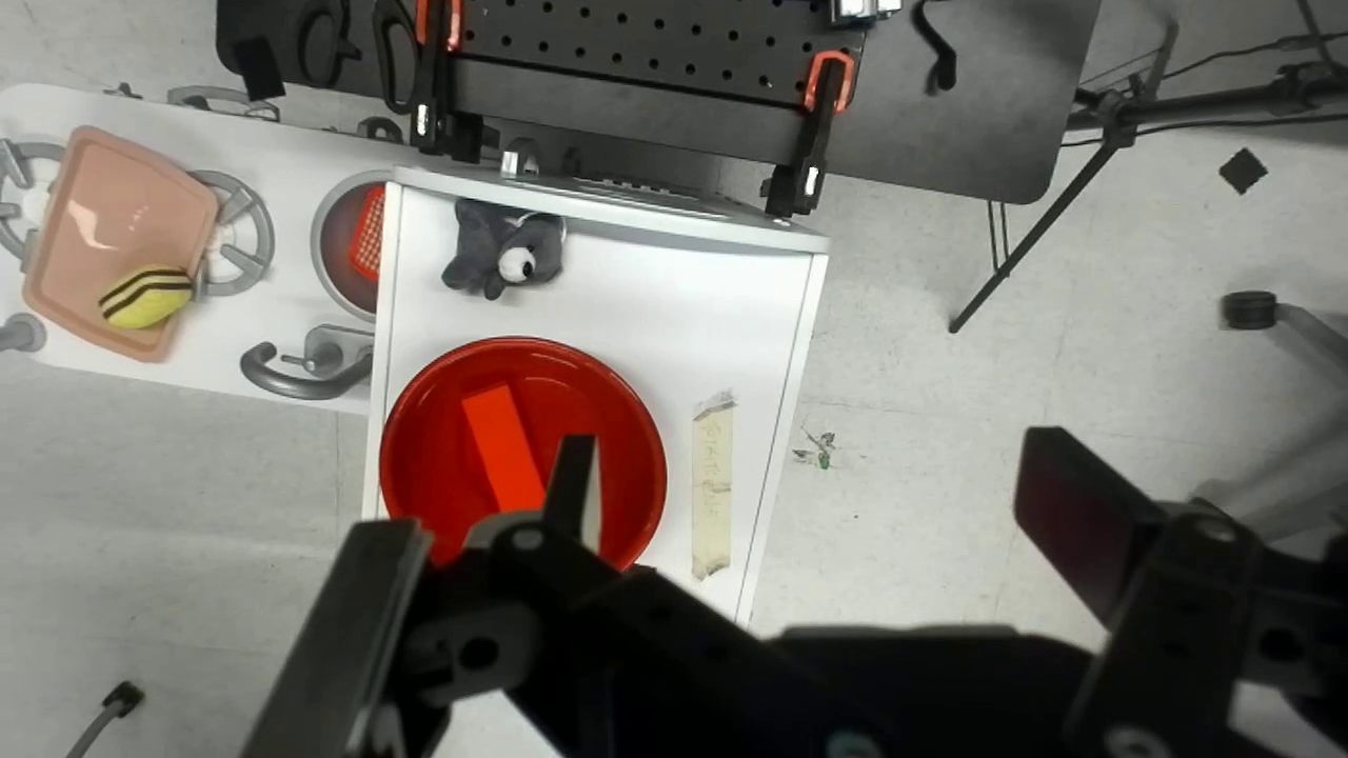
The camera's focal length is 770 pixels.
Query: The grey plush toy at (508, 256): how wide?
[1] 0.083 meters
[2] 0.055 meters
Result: 2
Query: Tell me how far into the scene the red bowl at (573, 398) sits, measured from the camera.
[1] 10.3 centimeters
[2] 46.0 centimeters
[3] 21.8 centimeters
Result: 2
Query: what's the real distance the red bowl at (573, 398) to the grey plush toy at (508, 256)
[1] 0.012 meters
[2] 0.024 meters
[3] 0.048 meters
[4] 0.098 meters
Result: 4
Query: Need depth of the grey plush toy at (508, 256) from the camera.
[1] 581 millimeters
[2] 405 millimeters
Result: 2
